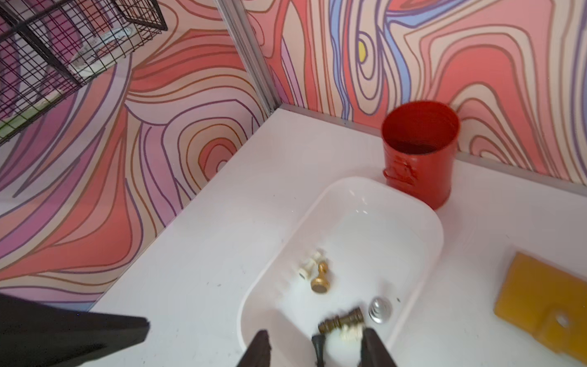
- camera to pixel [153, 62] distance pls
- 20.1 inches
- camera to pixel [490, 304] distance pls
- 11.6 inches
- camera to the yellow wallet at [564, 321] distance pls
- 9.9 inches
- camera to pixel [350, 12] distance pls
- 17.1 inches
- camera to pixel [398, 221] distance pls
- 15.2 inches
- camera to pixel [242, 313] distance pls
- 13.0 inches
